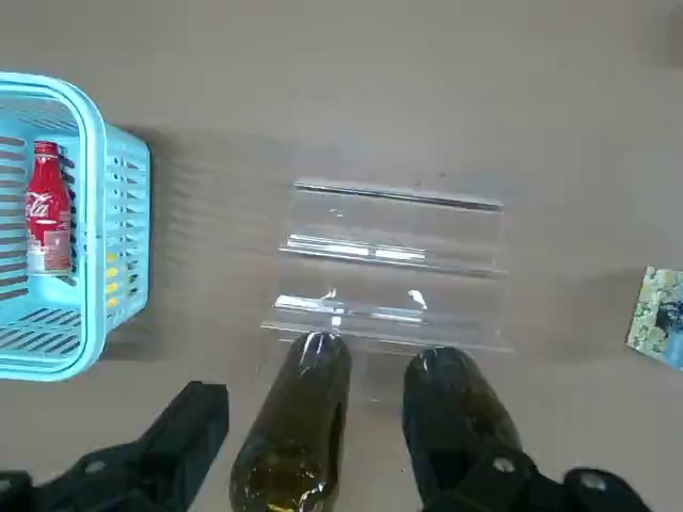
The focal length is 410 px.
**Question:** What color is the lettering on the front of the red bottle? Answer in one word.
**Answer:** White

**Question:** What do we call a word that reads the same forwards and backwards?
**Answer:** It is called a palindrome.

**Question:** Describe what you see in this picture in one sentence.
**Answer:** A light blue plastic basket holding a red bottle sits on a plain surface near a clear plastic rack, with dark glass bottles and black gripper parts at the bottom and a colorful printed item at the right edge.

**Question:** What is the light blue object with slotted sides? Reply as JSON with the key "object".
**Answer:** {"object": "basket"}

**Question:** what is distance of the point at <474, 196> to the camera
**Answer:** It's roughly 58.2 centimeters from the lens.

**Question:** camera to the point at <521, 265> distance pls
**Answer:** About 59.3 centimeters.

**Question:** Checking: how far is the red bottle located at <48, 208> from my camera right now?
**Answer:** It's 56.2 centimeters away.

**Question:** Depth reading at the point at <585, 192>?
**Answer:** Estimated at 57.6 centimeters.

